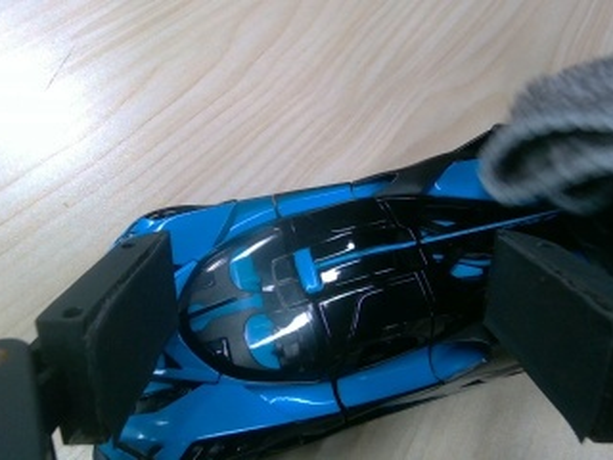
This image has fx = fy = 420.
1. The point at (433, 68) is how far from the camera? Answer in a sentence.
The point at (433, 68) sits 206 millimetres from the camera.
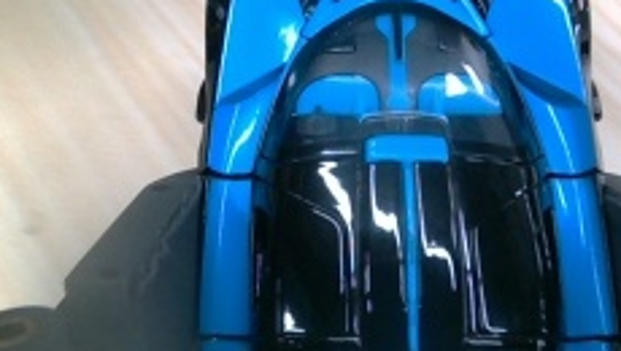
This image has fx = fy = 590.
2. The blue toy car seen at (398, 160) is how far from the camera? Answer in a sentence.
The blue toy car seen at (398, 160) sits 76 millimetres from the camera.
